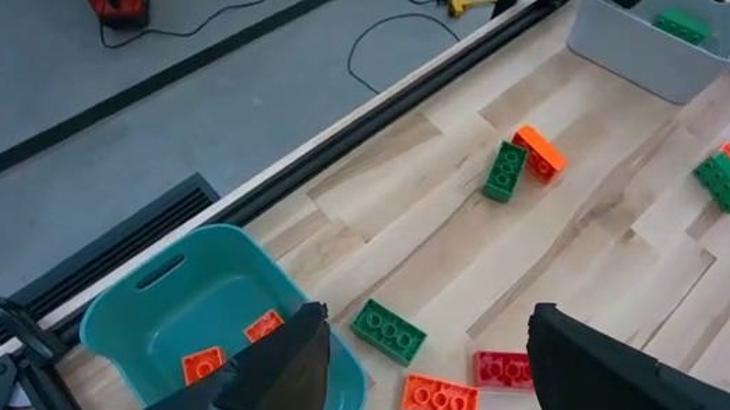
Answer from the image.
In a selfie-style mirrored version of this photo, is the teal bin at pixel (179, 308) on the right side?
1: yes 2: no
1
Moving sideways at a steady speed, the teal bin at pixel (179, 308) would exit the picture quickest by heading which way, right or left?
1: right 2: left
2
